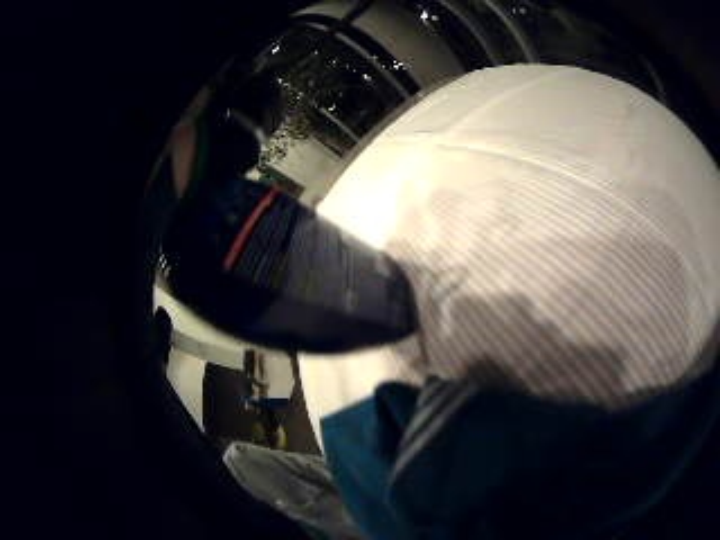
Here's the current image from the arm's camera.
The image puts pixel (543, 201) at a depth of 4.7 inches.
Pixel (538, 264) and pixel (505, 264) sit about 1.0 inches from each other.
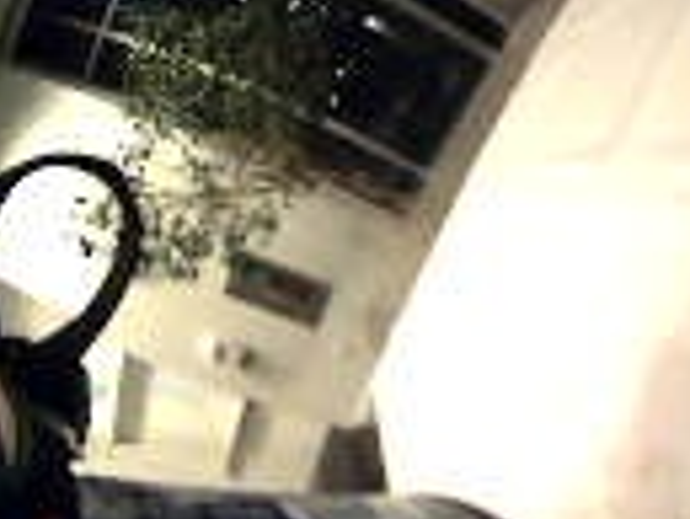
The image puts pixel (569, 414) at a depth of 9.8 inches.
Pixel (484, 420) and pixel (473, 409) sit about 1.0 inches from each other.
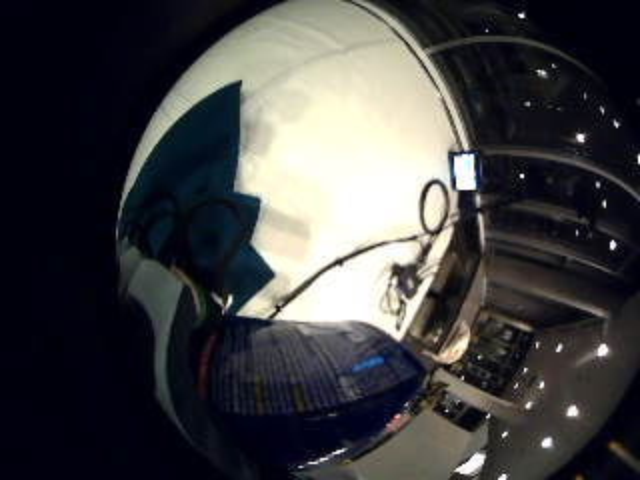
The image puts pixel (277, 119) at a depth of 6.1 inches.
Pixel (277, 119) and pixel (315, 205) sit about 5.6 inches from each other.
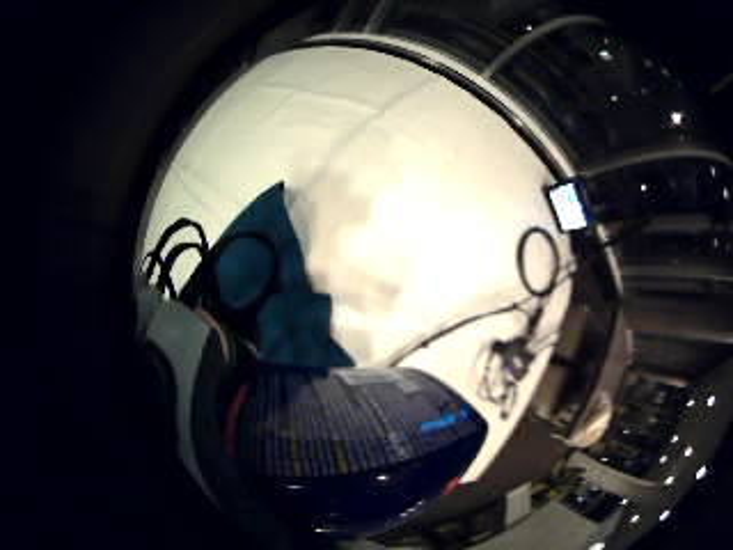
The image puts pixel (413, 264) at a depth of 10.4 inches.
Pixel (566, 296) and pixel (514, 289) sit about 8.7 inches from each other.
